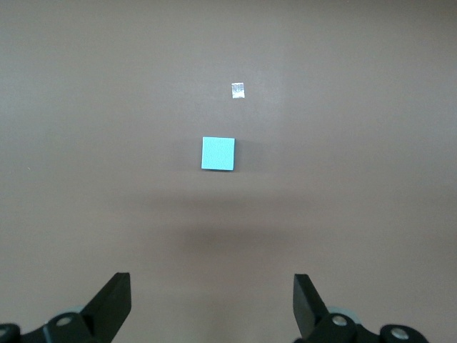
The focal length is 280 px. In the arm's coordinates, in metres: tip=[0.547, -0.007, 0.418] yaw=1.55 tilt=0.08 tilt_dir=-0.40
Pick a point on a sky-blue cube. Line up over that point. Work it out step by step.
Sky-blue cube: at (218, 150)
Going straight down, the gripper lands at: (231, 171)
Gap right in the picture ≈ -0.024 m
Gap up in the picture ≈ 0.049 m
Picture right, in the arm's axes = (cos(yaw), sin(yaw)) = (cos(1.55), sin(1.55)) = (0.021, 1.000)
Picture up, in the arm's axes = (-sin(yaw), cos(yaw)) = (-1.000, 0.021)
Move = gap right × picture right + gap up × picture up = -0.024 × (0.021, 1.000) + 0.049 × (-1.000, 0.021) = (-0.050, -0.023) m
Target = tip + move = (0.547, -0.007) + (-0.050, -0.023) = (0.497, -0.030) m
Length of the move = √((-0.050)² + (-0.023)²) = 0.055 m
Lined up already (within 0.02 m)? 0.055 ≥ 0.02, so no
